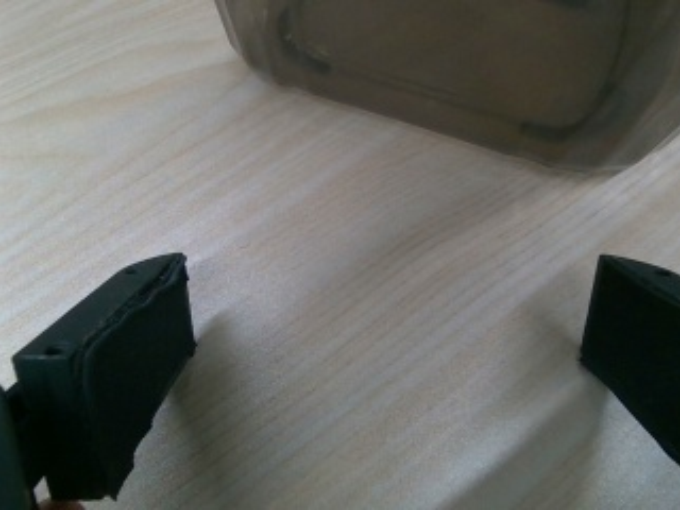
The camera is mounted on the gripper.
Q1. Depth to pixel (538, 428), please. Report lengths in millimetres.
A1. Approx. 96 mm.

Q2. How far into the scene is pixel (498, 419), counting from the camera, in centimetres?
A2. Approx. 9.7 cm.

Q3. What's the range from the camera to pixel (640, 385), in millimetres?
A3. Approx. 76 mm.

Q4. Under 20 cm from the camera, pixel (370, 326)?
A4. Yes.

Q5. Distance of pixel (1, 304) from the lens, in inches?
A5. Approx. 4.3 in.

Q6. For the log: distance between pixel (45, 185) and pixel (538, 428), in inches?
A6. Approx. 5.3 in.

